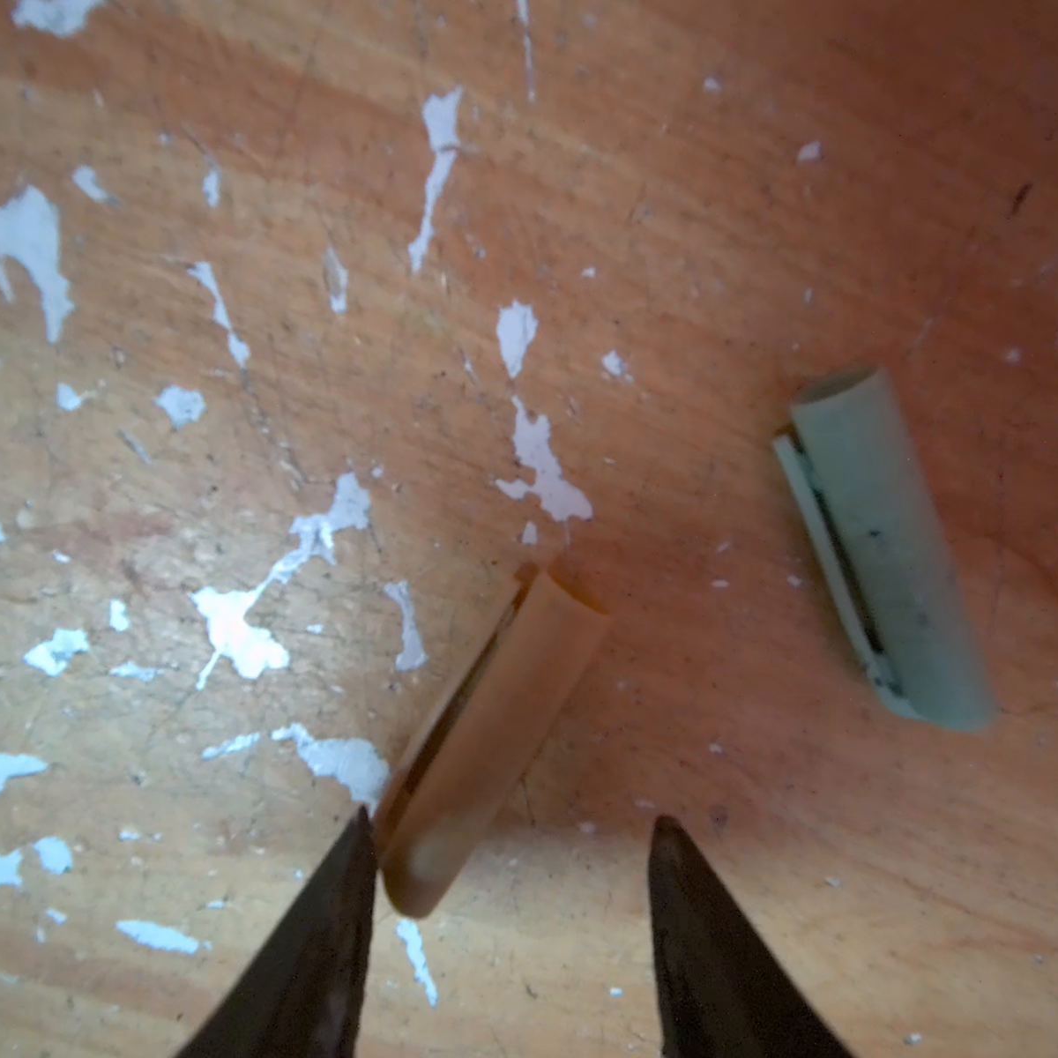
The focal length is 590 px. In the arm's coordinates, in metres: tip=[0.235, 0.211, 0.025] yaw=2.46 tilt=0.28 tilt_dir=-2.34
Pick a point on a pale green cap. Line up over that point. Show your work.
Pale green cap: at (885, 551)
Going straight down, the gripper lands at: (505, 802)
Gap right in the picture ≈ 0.056 m
Gap up in the picture ≈ 0.045 m
Picture right, in the arm's axes = (cos(yaw), sin(yaw)) = (cos(2.46), sin(2.46)) = (-0.777, 0.630)
Picture up, in the arm's axes = (-sin(yaw), cos(yaw)) = (-0.630, -0.777)
Move = gap right * picture right + gap up * picture up = 0.056 * (-0.777, 0.630) + 0.045 * (-0.630, -0.777) = (-0.072, 0.000) m
Target = tip + move = (0.235, 0.211) + (-0.072, 0.000) = (0.163, 0.211) m
Distance to move = sqrt((-0.072)^2 + 0.000^2) = 0.072 m
Lined up before the move (within 0.02 m)? 0.072 >= 0.02, so no
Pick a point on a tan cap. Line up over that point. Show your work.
Tan cap: at (494, 733)
Going straight down, the gripper lands at: (505, 802)
Gap right in the picture ≈ -0.002 m
Gap up in the picture ≈ 0.019 m
Picture right, in the arm's axes = (cos(yaw), sin(yaw)) = (cos(2.46), sin(2.46)) = (-0.777, 0.630)
Picture up, in the arm's axes = (-sin(yaw), cos(yaw)) = (-0.630, -0.777)
Move = gap right * picture right + gap up * picture up = -0.002 * (-0.777, 0.630) + 0.019 * (-0.630, -0.777) = (-0.010, -0.016) m
Target = tip + move = (0.235, 0.211) + (-0.010, -0.016) = (0.225, 0.195) m
Distance to move = sqrt((-0.010)^2 + (-0.016)^2) = 0.019 m
Lined up before the move (within 0.02 m)? 0.019 < 0.02, so yes
